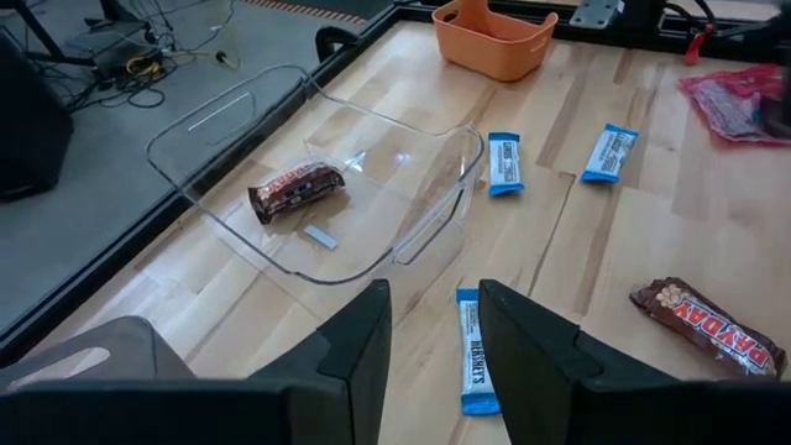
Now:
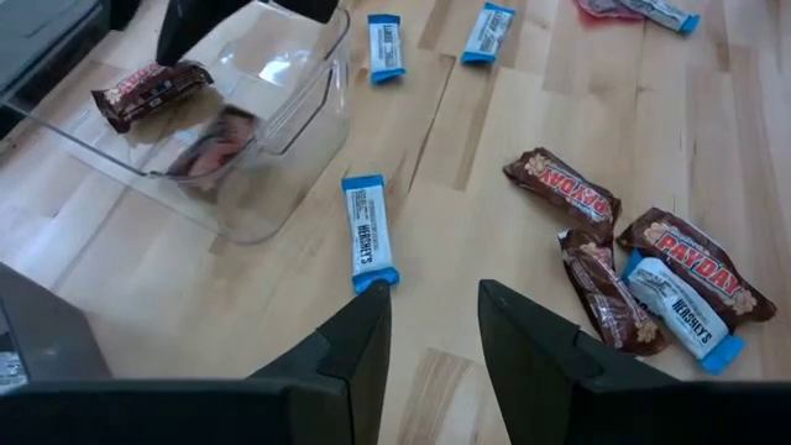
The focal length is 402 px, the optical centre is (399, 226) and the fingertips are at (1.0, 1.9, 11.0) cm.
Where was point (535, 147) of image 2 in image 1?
[669, 277]
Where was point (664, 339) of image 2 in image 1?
out of view
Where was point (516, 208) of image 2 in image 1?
[646, 342]
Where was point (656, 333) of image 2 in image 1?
out of view
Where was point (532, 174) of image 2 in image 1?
[666, 307]
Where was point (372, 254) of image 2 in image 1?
[485, 374]
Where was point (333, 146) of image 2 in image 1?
[450, 255]
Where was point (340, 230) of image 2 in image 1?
[451, 342]
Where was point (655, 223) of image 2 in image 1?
out of view
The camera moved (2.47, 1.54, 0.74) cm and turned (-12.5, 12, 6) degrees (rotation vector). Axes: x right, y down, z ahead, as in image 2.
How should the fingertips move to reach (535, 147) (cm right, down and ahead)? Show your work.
Same point in image 1: (669, 277)
Lens distortion: small, but the parallax is too slight for a reliable depth
Estimated depth ≈ 33.3 cm
Right of the camera = (x − centre x) × depth ÷ focal length = (535 − 399) × 33.3 ÷ 402 = 11.3 cm
Down from the camera = (y − centre y) × depth ÷ focal length = (147 − 226) × 33.3 ÷ 402 = -6.5 cm
Offset = (right, down, depth) − fingertips = (11.3, -6.5, 33.3) − (1.0, 1.9, 11.0) = (10.3, -8.4, 22.3) cm
Between the fingers? no
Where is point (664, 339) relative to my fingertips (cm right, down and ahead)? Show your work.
Same point in image 1: out of view, so can't triangulate
Estimated depth ≈ 25.7 cm
Right of the camera ≈ 17.2 cm
Down from the camera ≈ 7.3 cm
Offset = (right, down, depth) − fingertips = (17.2, 7.3, 25.7) − (1.0, 1.9, 11.0) = (16.2, 5.4, 14.7) cm
Between the fingers? no
